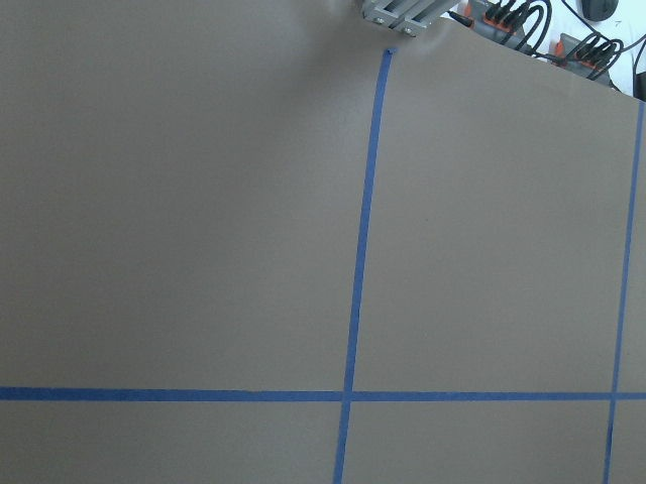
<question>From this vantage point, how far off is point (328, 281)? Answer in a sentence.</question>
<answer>Point (328, 281) is at a depth of 45.3 cm.</answer>
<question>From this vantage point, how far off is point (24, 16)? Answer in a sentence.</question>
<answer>Point (24, 16) is at a depth of 35.2 cm.</answer>
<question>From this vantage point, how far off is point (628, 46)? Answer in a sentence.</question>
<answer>Point (628, 46) is at a depth of 77.8 cm.</answer>
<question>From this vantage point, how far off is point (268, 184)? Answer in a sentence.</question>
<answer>Point (268, 184) is at a depth of 42.9 cm.</answer>
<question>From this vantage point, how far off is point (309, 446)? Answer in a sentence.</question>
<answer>Point (309, 446) is at a depth of 44.4 cm.</answer>
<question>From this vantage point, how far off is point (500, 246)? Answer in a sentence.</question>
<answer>Point (500, 246) is at a depth of 53.7 cm.</answer>
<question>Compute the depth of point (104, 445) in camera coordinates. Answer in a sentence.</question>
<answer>The scene depth at point (104, 445) is 37.5 cm.</answer>
